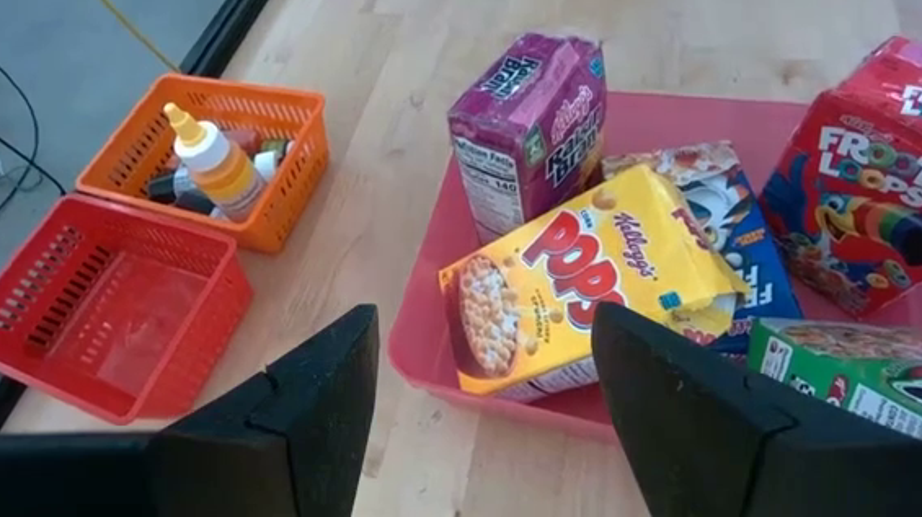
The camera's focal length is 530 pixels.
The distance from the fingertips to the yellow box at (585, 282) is 13.7 cm.
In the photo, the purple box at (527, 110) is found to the right of the gripper.
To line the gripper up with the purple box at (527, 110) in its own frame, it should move 3.0 cm to the right and 2.6 cm up.
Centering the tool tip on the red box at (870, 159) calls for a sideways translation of 16.5 cm to the right.
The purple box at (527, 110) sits 22.8 cm from the camera.
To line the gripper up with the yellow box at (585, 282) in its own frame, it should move 5.6 cm to the right and 4.7 cm down.
